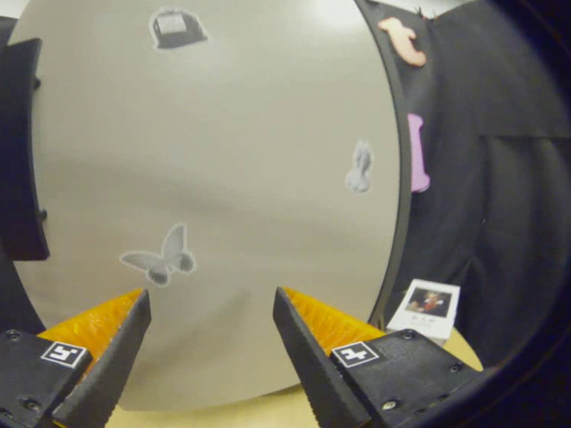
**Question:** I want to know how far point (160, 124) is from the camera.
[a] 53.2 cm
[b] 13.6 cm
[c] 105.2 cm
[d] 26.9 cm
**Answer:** b

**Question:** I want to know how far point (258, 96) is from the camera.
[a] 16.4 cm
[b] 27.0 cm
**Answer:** a

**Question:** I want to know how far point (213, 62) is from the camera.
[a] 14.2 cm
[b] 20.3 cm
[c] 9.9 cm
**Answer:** a

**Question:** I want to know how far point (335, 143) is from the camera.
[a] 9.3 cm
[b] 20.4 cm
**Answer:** b

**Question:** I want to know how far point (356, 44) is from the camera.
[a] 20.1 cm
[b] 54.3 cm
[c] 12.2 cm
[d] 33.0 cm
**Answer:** a

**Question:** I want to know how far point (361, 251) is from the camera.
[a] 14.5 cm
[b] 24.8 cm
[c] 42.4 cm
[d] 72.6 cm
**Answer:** b

